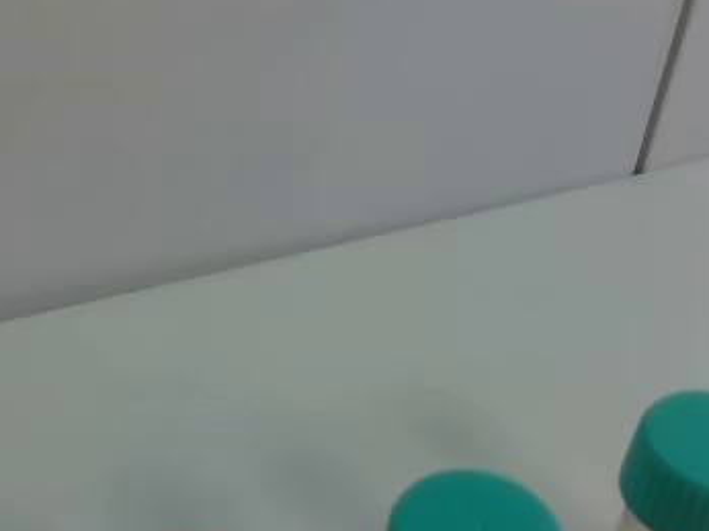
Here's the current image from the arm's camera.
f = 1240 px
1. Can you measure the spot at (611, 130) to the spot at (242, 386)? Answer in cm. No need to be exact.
around 18 cm
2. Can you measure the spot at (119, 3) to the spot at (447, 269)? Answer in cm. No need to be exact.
around 15 cm
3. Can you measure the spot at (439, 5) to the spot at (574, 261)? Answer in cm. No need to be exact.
around 10 cm
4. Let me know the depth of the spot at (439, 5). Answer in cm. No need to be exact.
around 38 cm
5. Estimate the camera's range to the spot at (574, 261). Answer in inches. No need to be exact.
around 17 in
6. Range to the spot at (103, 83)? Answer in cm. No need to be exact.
around 34 cm
